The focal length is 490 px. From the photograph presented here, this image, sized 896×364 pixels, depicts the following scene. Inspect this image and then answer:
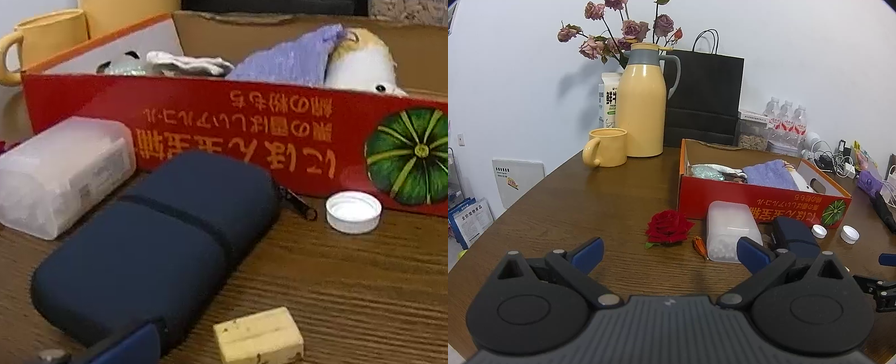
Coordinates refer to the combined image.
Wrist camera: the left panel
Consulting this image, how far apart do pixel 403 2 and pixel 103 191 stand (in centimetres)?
46.3

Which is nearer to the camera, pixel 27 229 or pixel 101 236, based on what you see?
pixel 101 236

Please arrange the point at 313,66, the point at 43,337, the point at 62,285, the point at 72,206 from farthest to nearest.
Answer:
the point at 313,66 → the point at 72,206 → the point at 43,337 → the point at 62,285

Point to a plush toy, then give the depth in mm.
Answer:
(366, 61), 331 mm

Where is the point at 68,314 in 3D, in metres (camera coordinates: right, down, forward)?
(-0.063, 0.051, 0.185)

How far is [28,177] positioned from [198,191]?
0.10m

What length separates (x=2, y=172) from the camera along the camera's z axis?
27.5cm

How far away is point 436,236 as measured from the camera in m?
0.24

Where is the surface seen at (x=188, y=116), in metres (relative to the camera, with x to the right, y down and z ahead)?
(-0.022, -0.040, 0.298)

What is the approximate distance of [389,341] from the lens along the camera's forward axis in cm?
18.8

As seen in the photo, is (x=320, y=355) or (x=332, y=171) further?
(x=332, y=171)

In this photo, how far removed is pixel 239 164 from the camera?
0.904 feet

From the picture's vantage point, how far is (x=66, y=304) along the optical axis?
184 mm

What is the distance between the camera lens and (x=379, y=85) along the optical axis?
31.2cm

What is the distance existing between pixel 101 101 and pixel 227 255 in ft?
0.51

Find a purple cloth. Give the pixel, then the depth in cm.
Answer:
(288,56), 37.5 cm

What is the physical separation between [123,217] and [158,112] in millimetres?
109

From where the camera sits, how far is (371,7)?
0.59m

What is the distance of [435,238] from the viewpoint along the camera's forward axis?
0.800ft

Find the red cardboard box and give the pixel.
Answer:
[253,142]

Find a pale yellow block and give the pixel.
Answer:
(259, 341)
